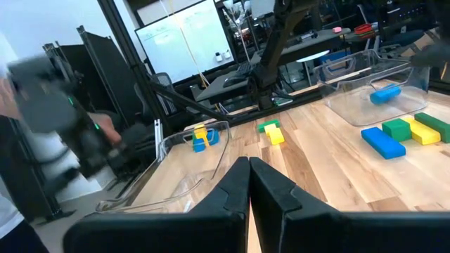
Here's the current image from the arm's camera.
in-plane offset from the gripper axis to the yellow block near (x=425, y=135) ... right: 29.9cm / down: 8.4cm
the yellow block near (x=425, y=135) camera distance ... 36.0cm
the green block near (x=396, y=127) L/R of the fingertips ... right
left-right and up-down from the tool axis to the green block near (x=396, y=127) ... right: 27.1cm / down: 8.1cm
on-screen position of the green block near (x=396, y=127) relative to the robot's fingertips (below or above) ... above
